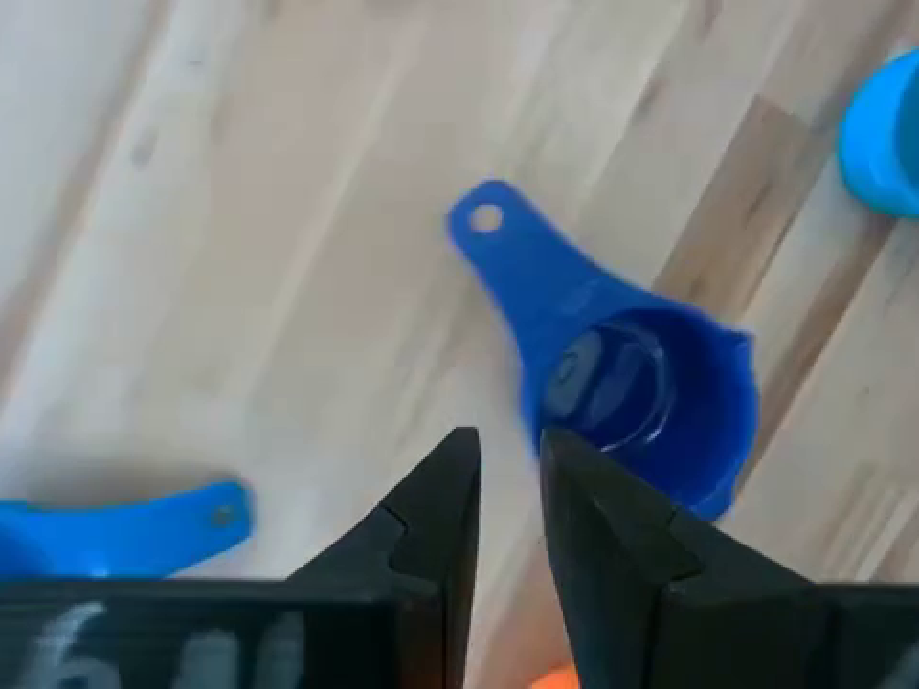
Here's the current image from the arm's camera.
How far away along the pointing direction is the purple cup at (638, 391) from the gripper fingertips? 15.6 centimeters forward.
Operator check: the purple cup at (638, 391) left or right of TCP? I'd say right.
